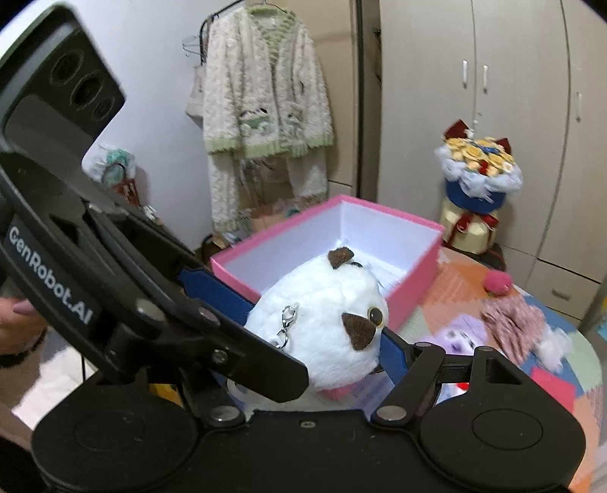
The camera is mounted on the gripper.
> In this picture, how far from the camera is the point at x=342, y=266? Tell me briefly.
Around 136 millimetres.
> In this picture, how far from the camera is the point at x=262, y=181? Tell me briefly.
Around 1572 millimetres.
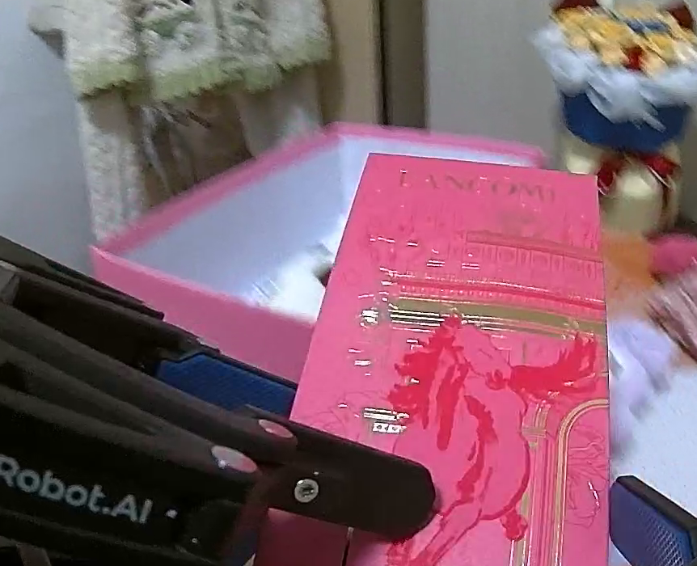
> In this picture, how far from the camera is the point at x=569, y=504? Tell me briefly.
Around 129 millimetres.
> In this picture, how far from the camera is the point at x=494, y=302? Tell me briefly.
Around 173 millimetres.
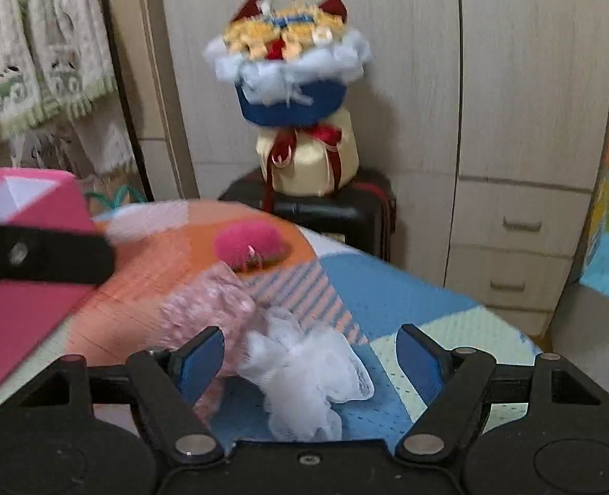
> In this picture, how far from the camera is the point at x=124, y=137? Tell me briefly.
Around 1149 millimetres.
> In this picture, how far from the camera is the point at x=14, y=248? Tell me briefly.
Around 87 millimetres.
